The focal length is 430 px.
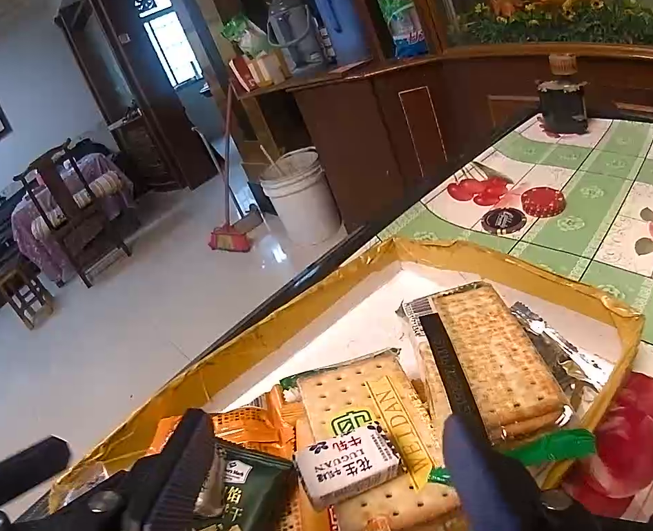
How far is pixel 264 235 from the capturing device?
2.303m

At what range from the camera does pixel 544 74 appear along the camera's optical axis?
1001 mm

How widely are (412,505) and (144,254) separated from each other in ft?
9.763

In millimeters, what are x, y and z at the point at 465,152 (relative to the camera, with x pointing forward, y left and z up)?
(443, -153, 127)

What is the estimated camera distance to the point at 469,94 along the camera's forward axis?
4.038 ft

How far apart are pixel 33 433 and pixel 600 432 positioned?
2.194m

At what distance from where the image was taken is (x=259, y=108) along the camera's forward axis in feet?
6.369

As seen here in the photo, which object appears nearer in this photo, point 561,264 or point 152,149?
point 561,264

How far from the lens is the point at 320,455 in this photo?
0.134m

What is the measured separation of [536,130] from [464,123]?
0.941 m

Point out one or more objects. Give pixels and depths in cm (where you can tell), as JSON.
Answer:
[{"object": "long cracker pack", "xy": [384, 417]}, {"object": "small white candy packet", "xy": [350, 464], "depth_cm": 13.1}, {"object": "dark bottle", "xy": [563, 105], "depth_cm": 41.3}, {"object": "yellow-rimmed tray", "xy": [625, 327], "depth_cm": 16.1}]

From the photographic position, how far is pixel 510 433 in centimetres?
12.6

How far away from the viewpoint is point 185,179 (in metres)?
3.613

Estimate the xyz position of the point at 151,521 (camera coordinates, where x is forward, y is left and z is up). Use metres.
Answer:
(0.066, 0.034, -0.048)

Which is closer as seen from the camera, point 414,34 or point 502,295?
point 502,295

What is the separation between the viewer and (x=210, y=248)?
2403 mm

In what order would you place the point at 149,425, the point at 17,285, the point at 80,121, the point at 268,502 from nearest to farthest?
the point at 268,502 → the point at 149,425 → the point at 17,285 → the point at 80,121

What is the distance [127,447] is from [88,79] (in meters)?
4.867
